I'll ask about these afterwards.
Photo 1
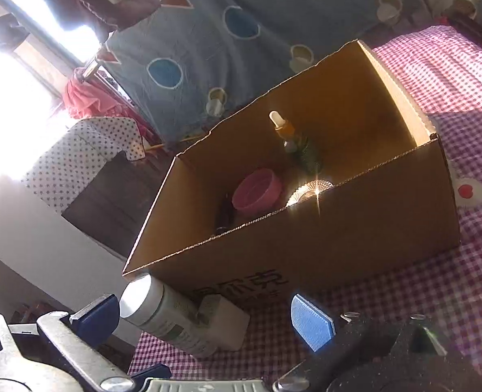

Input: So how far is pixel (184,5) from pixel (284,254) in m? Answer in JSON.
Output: {"result_m": 1.490}
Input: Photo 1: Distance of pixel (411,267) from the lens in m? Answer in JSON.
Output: {"result_m": 0.204}
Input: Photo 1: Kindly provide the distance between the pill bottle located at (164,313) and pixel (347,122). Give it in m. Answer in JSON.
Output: {"result_m": 0.290}
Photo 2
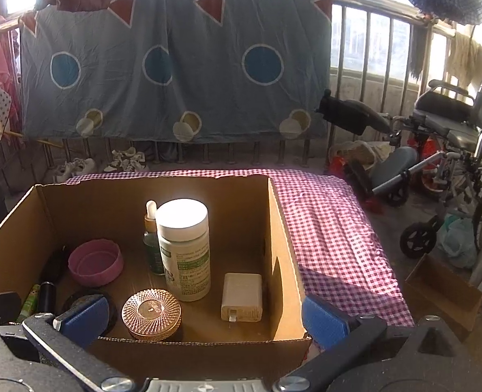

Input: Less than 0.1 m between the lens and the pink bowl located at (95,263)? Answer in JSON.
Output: {"result": false}
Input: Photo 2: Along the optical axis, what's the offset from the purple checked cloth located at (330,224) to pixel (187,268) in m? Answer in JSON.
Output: {"result_m": -0.153}
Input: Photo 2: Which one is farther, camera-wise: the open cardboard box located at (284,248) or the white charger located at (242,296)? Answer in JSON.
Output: {"result": "white charger"}
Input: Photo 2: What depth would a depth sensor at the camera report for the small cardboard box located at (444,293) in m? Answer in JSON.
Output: {"result_m": 0.829}
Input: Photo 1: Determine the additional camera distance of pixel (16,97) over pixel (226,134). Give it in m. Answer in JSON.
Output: {"result_m": 1.158}
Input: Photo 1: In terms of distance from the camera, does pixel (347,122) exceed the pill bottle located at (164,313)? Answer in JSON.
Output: {"result": true}
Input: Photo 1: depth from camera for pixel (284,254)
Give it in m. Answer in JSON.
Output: {"result_m": 0.214}
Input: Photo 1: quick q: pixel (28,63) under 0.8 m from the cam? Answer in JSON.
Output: {"result": false}
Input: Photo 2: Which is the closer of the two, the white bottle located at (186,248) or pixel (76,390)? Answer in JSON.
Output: {"result": "pixel (76,390)"}
